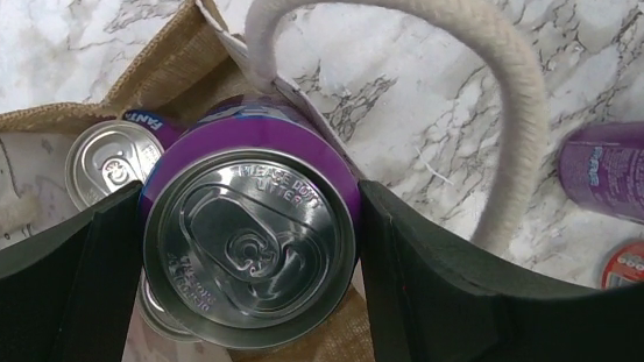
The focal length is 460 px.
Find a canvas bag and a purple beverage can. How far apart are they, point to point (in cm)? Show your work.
Canvas bag: pixel (4, 150), depth: about 21.1 cm
Purple beverage can: pixel (249, 204), depth: about 11.7 cm
Offset across the image: about 12.1 cm
Depth offset = 21.1 - 11.7 = 9.4 cm
Straight-line distance = sqrt(offset across the image^2 + depth offset^2) = sqrt(12.1^2 + 9.4^2) = 15.3 cm
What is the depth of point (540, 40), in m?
0.334
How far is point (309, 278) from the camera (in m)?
0.119
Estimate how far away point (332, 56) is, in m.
0.340
